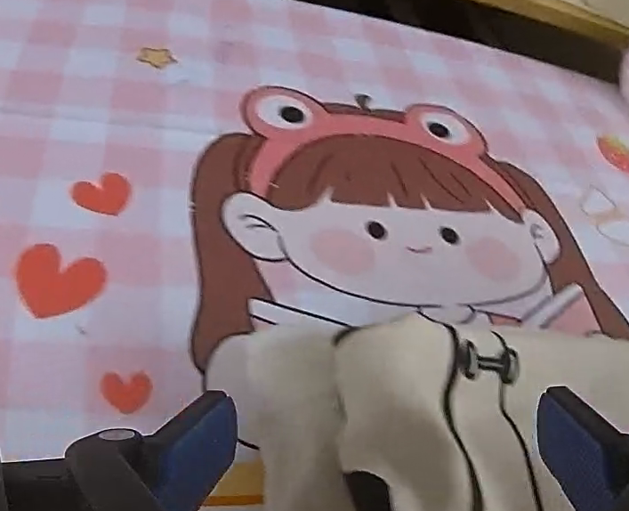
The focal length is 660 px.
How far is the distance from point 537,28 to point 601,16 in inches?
2.42

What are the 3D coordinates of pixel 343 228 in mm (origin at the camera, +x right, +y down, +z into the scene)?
(13, -12, 285)

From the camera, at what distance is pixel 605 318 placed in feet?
0.962

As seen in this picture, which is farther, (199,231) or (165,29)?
(165,29)

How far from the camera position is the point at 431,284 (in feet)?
0.906

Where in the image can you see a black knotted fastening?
(488, 367)

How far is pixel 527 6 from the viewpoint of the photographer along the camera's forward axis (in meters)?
0.470

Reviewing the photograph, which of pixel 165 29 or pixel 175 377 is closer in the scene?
pixel 175 377

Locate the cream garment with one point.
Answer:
[613,385]

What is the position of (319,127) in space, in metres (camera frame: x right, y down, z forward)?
(0.002, -0.064, 0.332)

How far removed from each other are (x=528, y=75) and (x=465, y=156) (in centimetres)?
14.8

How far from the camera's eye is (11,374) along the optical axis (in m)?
0.194

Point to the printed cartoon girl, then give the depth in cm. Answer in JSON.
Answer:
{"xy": [382, 224], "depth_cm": 29.3}

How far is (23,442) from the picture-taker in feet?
0.592

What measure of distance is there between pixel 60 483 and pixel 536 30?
51.4 centimetres

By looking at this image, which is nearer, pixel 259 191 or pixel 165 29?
pixel 259 191

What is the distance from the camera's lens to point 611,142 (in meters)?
0.425

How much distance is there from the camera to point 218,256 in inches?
10.00

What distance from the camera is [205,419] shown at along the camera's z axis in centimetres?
12.5

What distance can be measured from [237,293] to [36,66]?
0.543 feet
